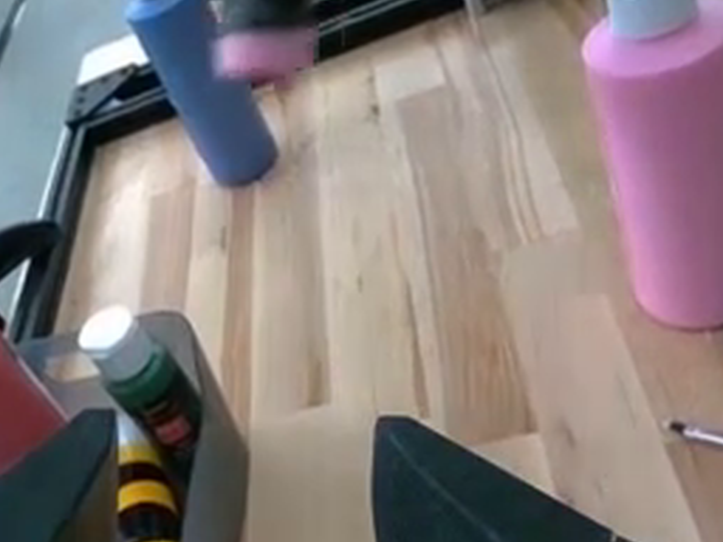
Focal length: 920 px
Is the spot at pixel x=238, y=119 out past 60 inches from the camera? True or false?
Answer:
False
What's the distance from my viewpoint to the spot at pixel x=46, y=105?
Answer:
That's 115.9 inches.
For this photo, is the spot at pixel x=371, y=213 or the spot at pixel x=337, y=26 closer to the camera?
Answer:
Looks like the spot at pixel x=371, y=213.
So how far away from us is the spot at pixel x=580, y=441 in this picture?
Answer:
Around 15.9 inches.
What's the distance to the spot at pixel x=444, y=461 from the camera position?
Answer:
Looks like 3.7 inches.
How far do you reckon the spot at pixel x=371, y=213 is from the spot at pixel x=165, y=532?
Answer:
Roughly 9.5 inches.
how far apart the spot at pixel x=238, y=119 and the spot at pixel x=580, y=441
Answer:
Roughly 12.2 inches in a straight line.
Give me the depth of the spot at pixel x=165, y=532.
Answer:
I'd say 15.5 inches.
